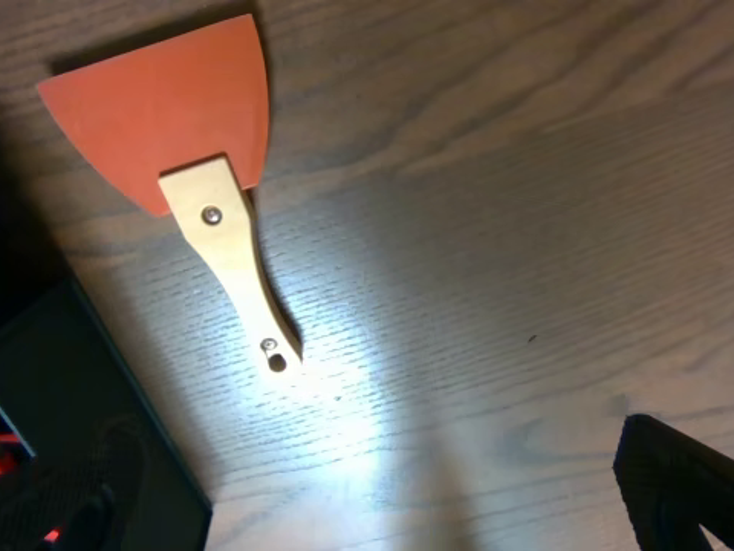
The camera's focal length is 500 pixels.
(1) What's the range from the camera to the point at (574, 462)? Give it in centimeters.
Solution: 33.9 centimeters
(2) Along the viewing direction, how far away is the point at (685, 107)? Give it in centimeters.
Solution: 25.1 centimeters
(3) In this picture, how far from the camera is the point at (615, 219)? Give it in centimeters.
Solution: 27.2 centimeters
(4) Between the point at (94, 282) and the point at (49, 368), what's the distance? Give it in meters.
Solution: 0.055 meters
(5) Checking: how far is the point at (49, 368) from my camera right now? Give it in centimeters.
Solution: 22.6 centimeters
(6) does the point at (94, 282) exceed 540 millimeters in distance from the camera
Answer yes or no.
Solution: No
